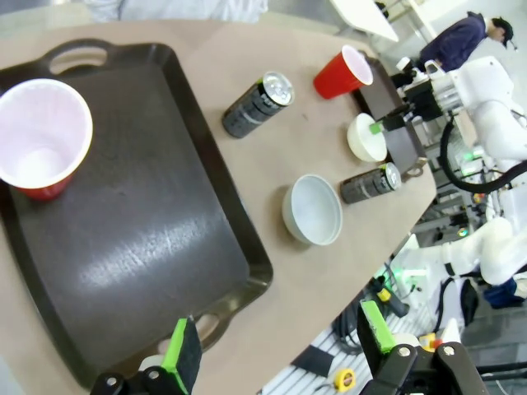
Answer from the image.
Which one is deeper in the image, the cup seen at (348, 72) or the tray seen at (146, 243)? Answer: The cup.
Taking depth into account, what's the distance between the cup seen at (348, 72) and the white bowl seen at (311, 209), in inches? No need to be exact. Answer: 11 inches.
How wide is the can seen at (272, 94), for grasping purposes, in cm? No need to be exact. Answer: 5 centimetres.
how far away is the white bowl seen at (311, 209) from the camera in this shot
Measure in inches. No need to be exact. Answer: 20 inches.
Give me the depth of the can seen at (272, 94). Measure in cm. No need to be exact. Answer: 36 centimetres.
